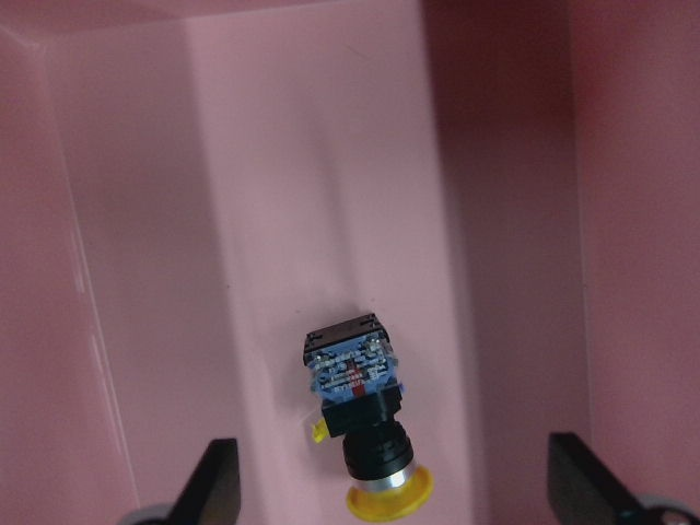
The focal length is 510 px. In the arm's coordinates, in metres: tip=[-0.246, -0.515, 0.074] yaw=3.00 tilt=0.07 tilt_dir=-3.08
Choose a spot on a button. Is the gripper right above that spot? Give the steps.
Button: pixel (361, 421)
Spot straight below the gripper: (375, 398)
Offset right in the picture: about -0.006 m
Offset up in the picture: about -0.010 m
Picture right, in the arm's axes = (cos(yaw), sin(yaw)) = (cos(3.00), sin(3.00)) = (-0.990, 0.141)
Picture up, in the arm's axes = (-sin(yaw), cos(yaw)) = (-0.141, -0.990)
Move = offset right * picture right + offset up * picture up = -0.006 * (-0.990, 0.141) + (-0.010) * (-0.141, -0.990) = (0.007, 0.009) m
Goal = tip + move = (-0.246, -0.515) + (0.007, 0.009) = (-0.239, -0.506) m
Length of the move = sqrt(0.007^2 + 0.009^2) = 0.011 m
Lined up (within 0.02 m)? 0.011 < 0.02, so yes
